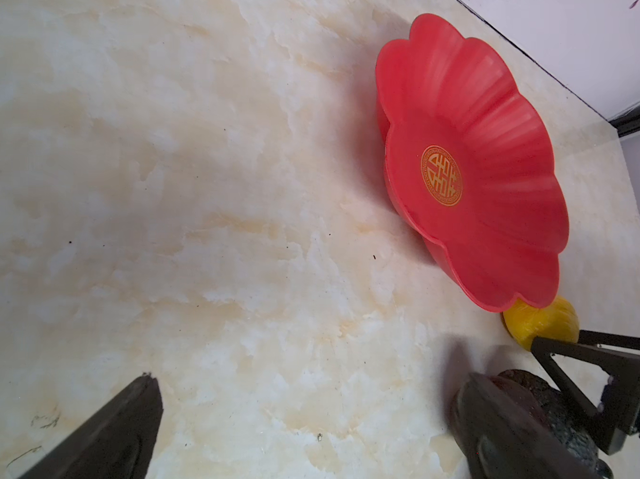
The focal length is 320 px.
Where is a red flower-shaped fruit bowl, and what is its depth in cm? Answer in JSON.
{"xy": [473, 186], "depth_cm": 33.6}
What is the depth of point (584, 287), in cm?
41.4
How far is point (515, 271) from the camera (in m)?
0.274
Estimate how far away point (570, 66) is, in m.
0.576
